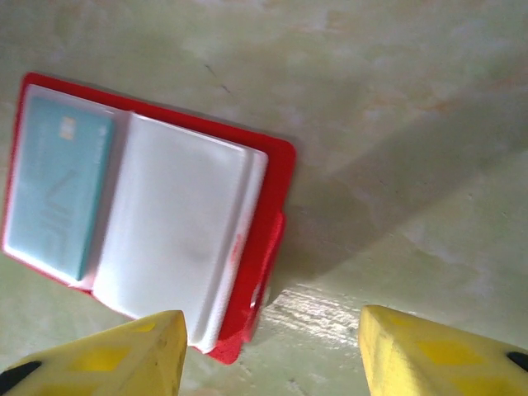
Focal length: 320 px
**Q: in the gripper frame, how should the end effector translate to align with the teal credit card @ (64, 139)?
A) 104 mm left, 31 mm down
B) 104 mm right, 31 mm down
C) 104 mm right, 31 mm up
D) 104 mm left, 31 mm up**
D

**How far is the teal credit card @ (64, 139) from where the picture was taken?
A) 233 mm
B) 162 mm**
B

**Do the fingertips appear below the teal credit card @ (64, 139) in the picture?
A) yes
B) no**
A

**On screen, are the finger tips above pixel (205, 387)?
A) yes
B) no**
A

